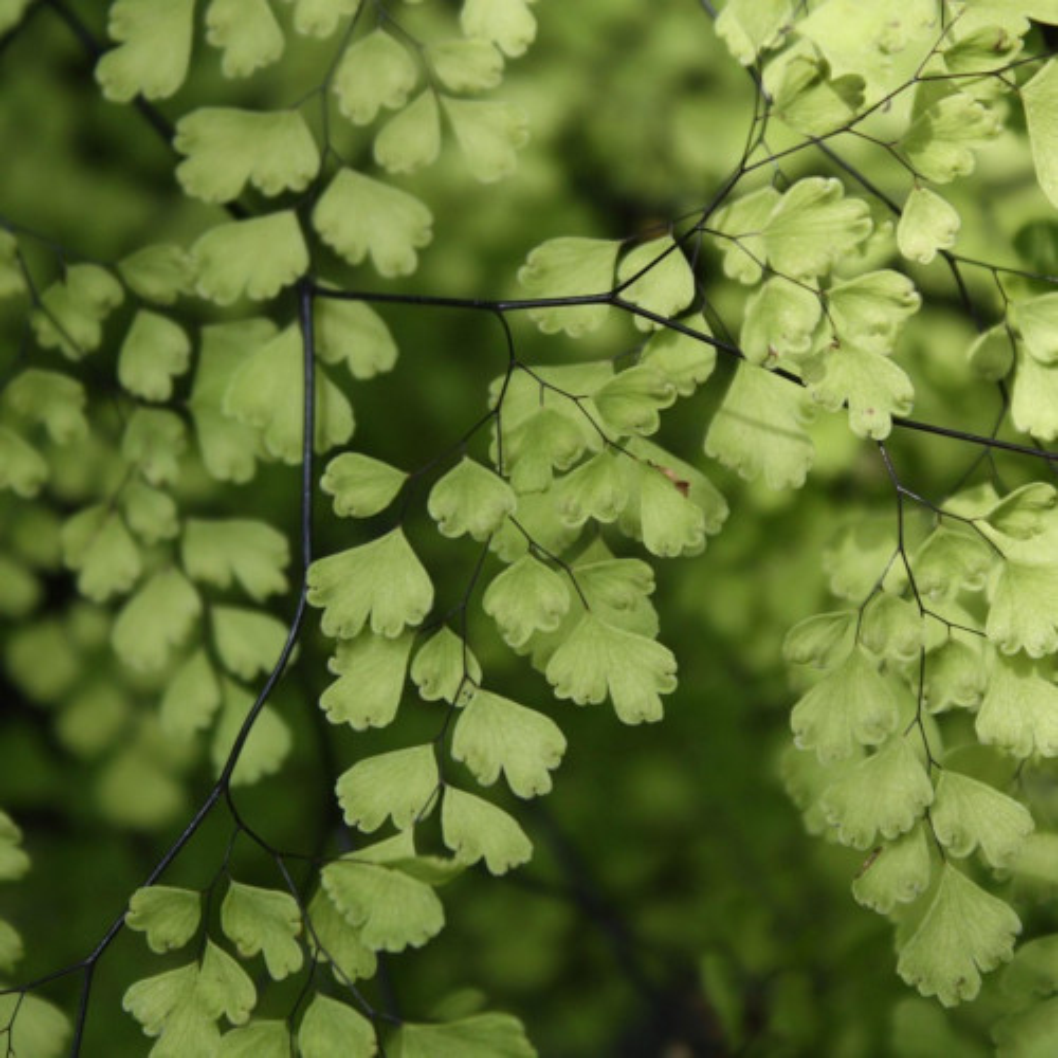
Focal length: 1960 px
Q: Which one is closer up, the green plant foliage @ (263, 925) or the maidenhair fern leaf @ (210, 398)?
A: the green plant foliage
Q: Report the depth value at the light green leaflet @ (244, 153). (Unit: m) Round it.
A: 0.21 m
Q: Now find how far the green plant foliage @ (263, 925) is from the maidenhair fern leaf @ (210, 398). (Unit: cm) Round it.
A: 8 cm
